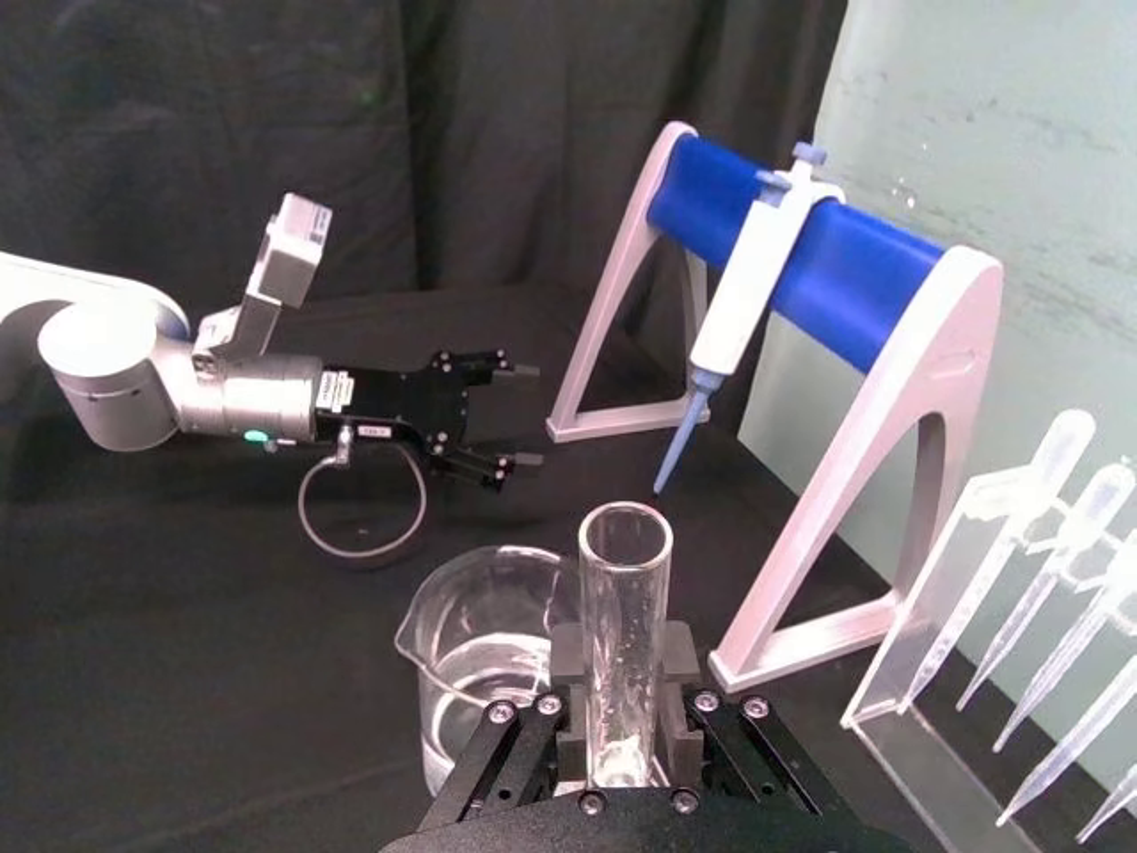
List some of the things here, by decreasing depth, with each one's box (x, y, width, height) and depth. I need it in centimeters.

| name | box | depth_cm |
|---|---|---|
| white and blue pipette | [654, 144, 186, 350] | 39.0 |
| clear glass beaker | [394, 546, 187, 248] | 37.5 |
| blue and white rack | [547, 123, 455, 570] | 32.4 |
| clear acrylic rack | [842, 411, 295, 442] | 32.4 |
| white and blue pipette | [956, 464, 181, 247] | 27.9 |

